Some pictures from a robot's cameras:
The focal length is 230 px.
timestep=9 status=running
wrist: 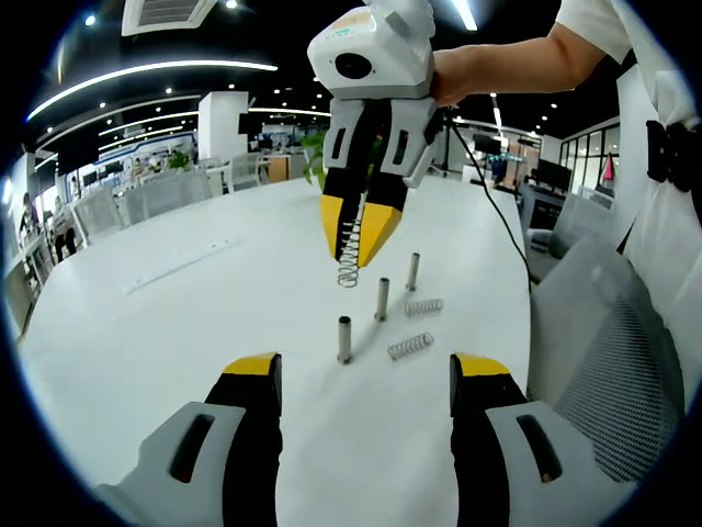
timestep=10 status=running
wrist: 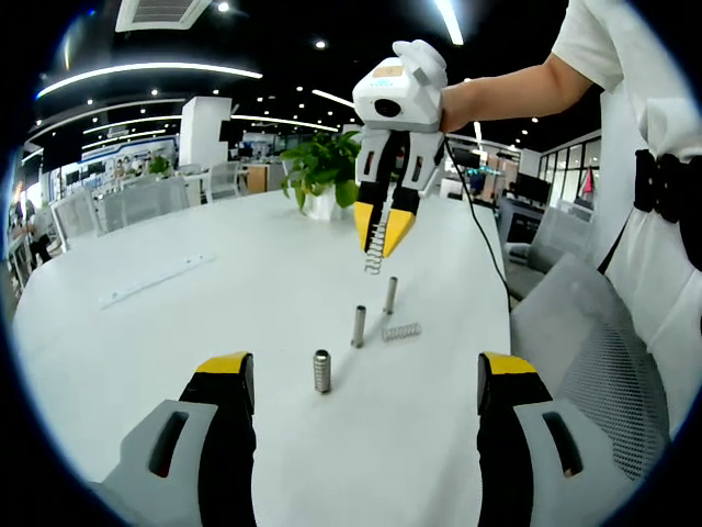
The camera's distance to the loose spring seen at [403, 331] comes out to 30.7cm.
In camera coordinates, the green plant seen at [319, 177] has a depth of 64.2cm.
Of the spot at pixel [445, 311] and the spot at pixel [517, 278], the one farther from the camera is the spot at pixel [517, 278].
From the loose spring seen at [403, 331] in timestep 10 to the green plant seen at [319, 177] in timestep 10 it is 50.6cm.
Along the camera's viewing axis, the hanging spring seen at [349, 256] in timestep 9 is 17.2cm out.
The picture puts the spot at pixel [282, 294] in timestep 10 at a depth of 35.6cm.
